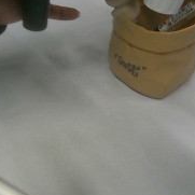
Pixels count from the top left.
Looking at this photo, is point column 91, row 70 farther from the camera than point column 60, row 136? -> Yep.
Looking at this photo, is the cup at column 155, row 51 farther from the camera than point column 88, row 32? -> Nope.
Looking at this photo, is point column 78, row 146 farther from the camera than point column 72, row 13? -> Nope.
Find the distance between the cup at column 155, row 51 and point column 78, row 146. Use centimeters. Leave out the unit. -> 10.3
Check whether the distance from the camera to point column 113, row 187 is below 7cm. -> Nope.
From this vantage point, how far off is point column 35, row 3? Use centimeters. Leave out the unit. -> 19.6
Point column 72, row 13 from point column 113, row 187, distance? Use centimeters. Leave out the unit. -> 18.2
